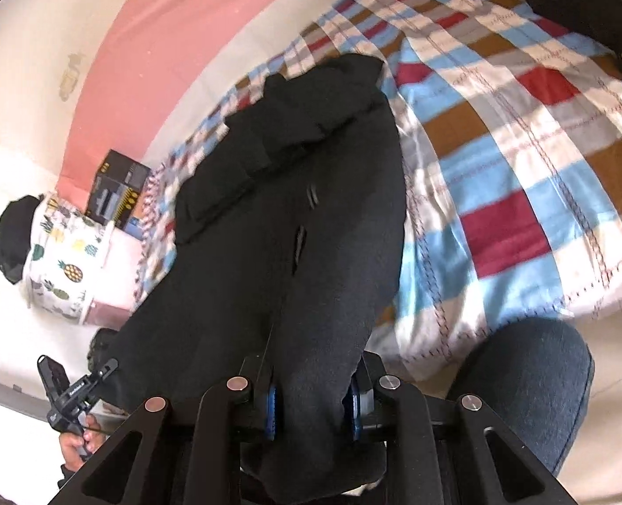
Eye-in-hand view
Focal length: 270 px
Query: At what distance from the camera does the surface at column 347, row 50 appear?
Result: 50.6 centimeters
Query: Between the surface at column 407, row 176 and the surface at column 166, row 268, how far is it?
Result: 63.6 centimeters
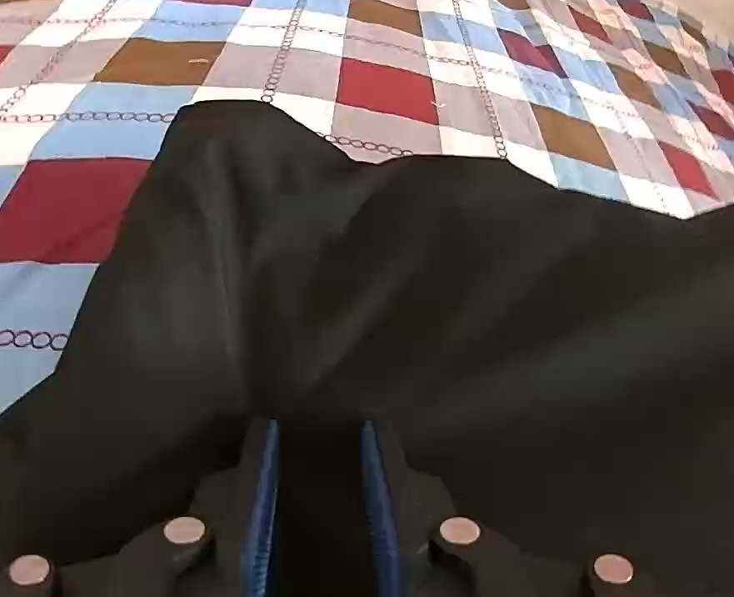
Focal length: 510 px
Query: At what distance from the camera does the surface at column 281, row 384 appear?
Result: 14.6 centimeters
Query: Between the surface at column 442, row 142 and the surface at column 100, row 12, how far is it?
Result: 28.7 centimeters
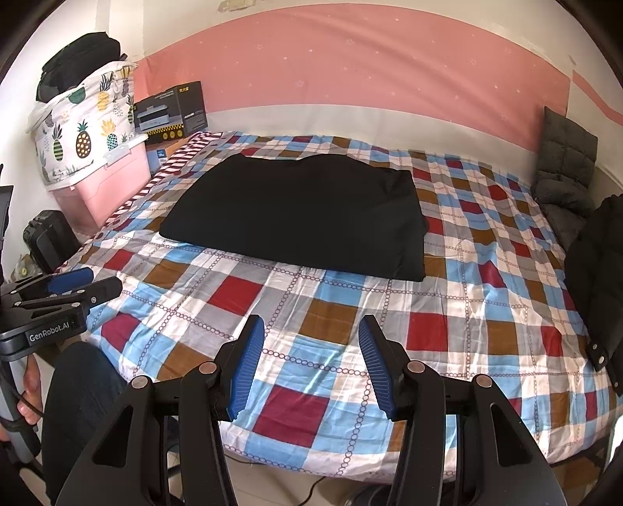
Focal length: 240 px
Query: At what distance from the camera does the surface at column 172, row 123 appear?
Result: 81.1 centimeters
Query: Between the surface at column 460, row 181 and the surface at column 173, row 344, how far is it?
Result: 92.0 centimeters
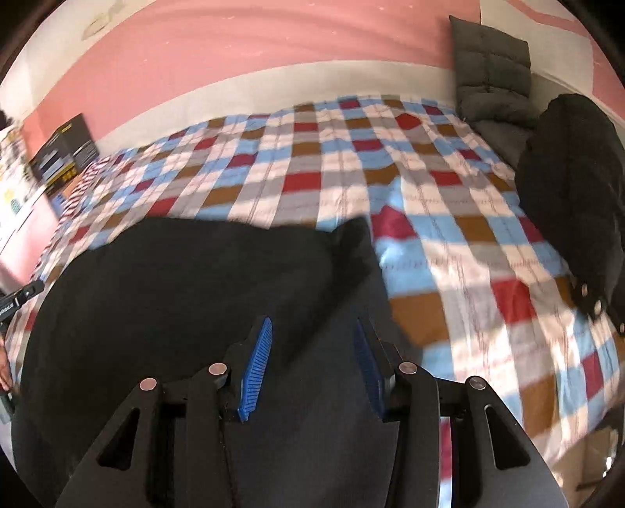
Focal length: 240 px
Query: At what distance from the camera does the surface at column 375, row 372 appear?
Result: 7.3 centimeters
Query: Between the surface at column 405, row 141 and the surface at column 270, row 147, how far is it?
Result: 34.5 centimeters
